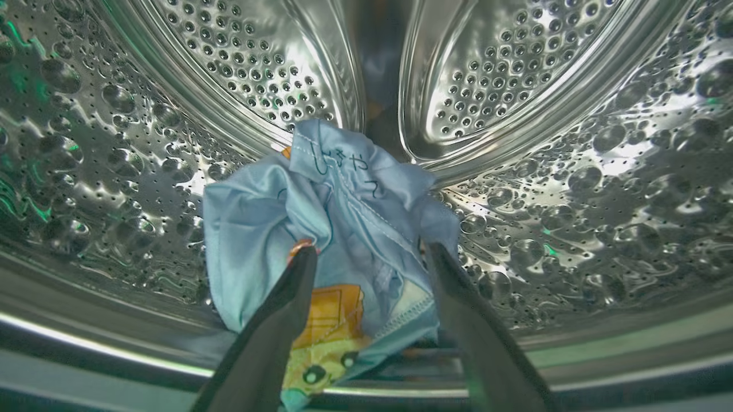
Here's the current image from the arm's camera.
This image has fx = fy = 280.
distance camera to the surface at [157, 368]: 10.9 cm
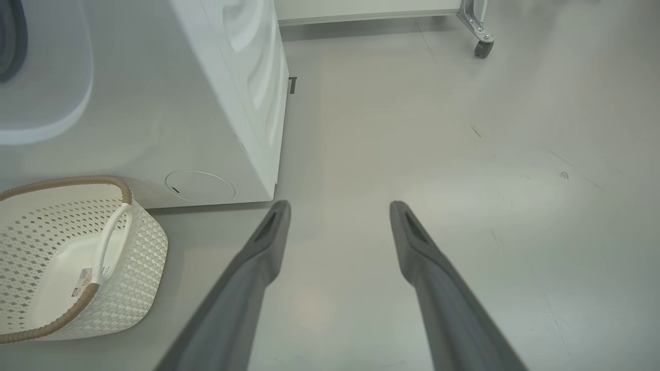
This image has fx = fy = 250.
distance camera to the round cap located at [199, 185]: 42.0 cm
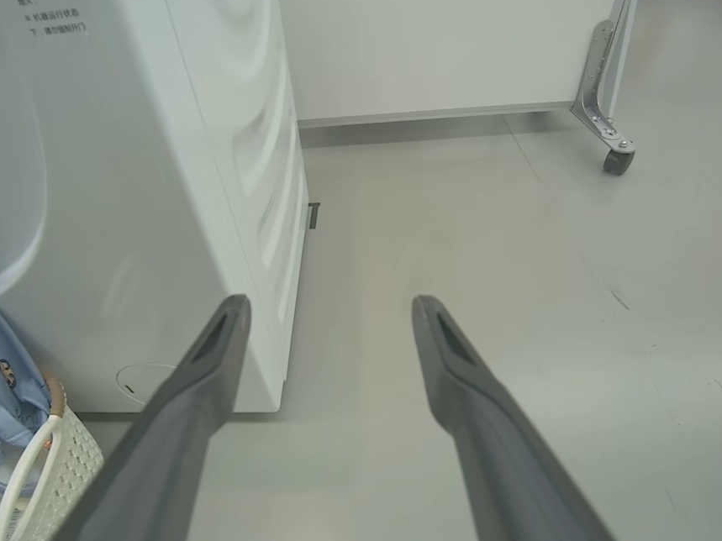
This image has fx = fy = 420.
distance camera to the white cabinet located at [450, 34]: 80.3 cm
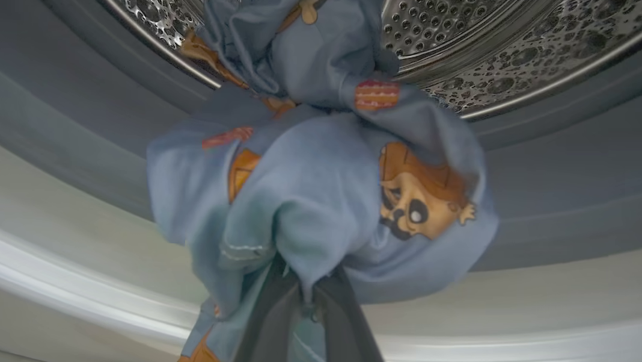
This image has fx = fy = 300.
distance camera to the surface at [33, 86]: 7.5 cm
